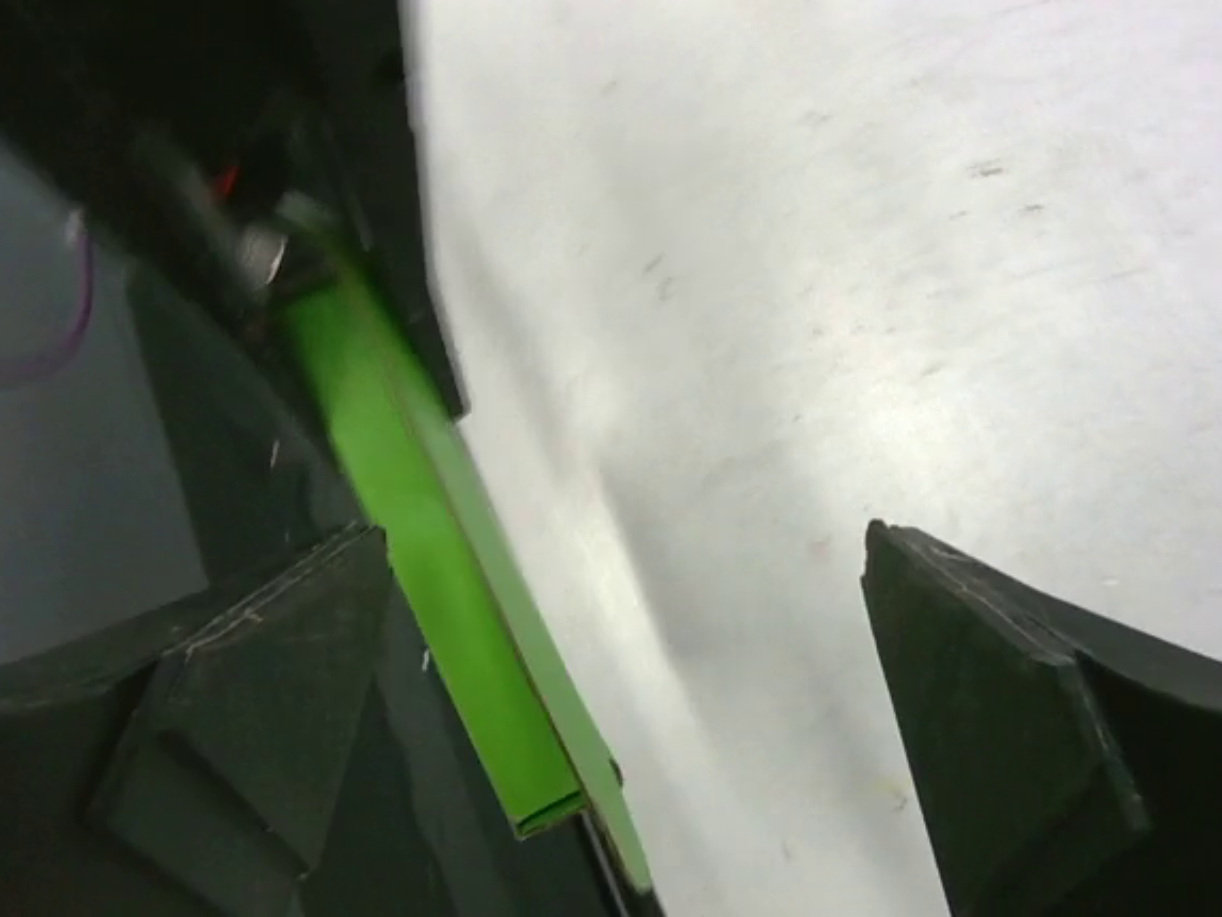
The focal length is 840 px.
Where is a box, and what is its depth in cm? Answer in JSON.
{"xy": [429, 534], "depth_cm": 17.8}
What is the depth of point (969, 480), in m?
0.340
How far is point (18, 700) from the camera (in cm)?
6.7
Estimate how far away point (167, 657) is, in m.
0.084
